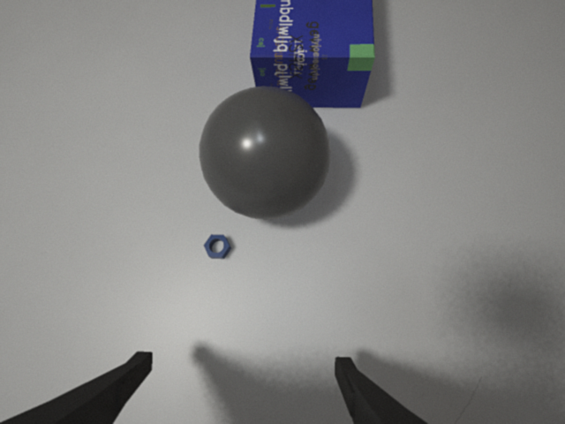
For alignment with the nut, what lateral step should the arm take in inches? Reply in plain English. Something like 0.9 inches to the left.
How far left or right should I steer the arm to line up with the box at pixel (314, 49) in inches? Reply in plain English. About 1.4 inches to the right.
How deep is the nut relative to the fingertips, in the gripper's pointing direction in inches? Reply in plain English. Looks like 1.8 inches.
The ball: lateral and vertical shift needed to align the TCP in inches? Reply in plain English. Move 0.4 inches to the right and 3.5 inches up to align with the ball.
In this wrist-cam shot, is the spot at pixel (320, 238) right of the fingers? Yes
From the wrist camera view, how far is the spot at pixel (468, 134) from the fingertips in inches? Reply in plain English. The spot at pixel (468, 134) is 7.3 inches away.
